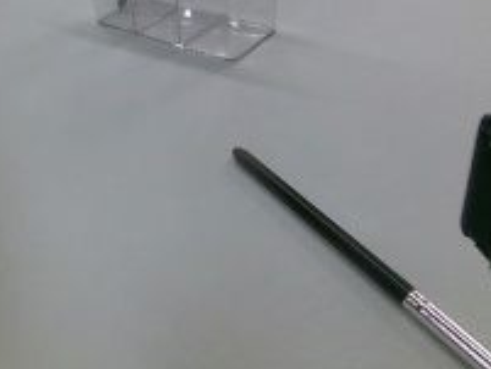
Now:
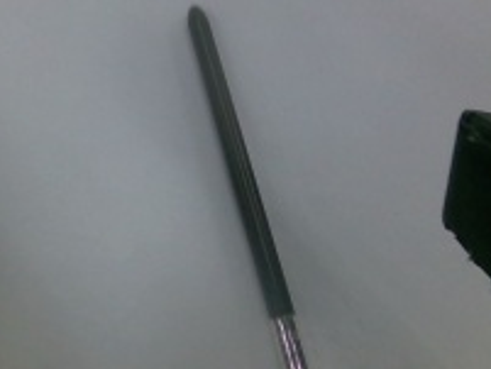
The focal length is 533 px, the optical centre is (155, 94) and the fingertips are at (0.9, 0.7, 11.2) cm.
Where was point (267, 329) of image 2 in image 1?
[398, 309]
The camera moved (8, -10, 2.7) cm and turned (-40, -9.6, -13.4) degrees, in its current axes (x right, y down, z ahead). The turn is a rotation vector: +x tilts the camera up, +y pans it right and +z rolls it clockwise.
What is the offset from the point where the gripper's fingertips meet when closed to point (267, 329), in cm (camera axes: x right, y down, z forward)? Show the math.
In image 1: (398, 309)
Lens distortion: small
Without the rotation = (398, 309) rotated by (40, 9.6, 13.4) degrees = (483, -11)
Shift in y = -11 - 329 = -340 px
Pixels from centre = -11 - 94 = -105 px
Depth = (focal length · move down - pixels from centre · move ahead) / shift = (533 · (-10) - (-105) · 2.7) / (-340) = (-5330 - (-283.5)) / (-340) = -5046.5 / (-340) = 14.8 cm
Right of the camera = (x - centre x) · depth / focal length = (267 - 155) · 14.8 / 533 = 3.1 cm
Down from the camera = (y - centre y) · depth / focal length = (329 - 94) · 14.8 / 533 = 6.5 cm
From the fingertips = (right, down, depth) - fingertips = (3.1, 6.5, 14.8) - (0.9, 0.7, 11.2) = (2.2, 5.8, 3.6) cm
Would closing now pinch that exact spot? no
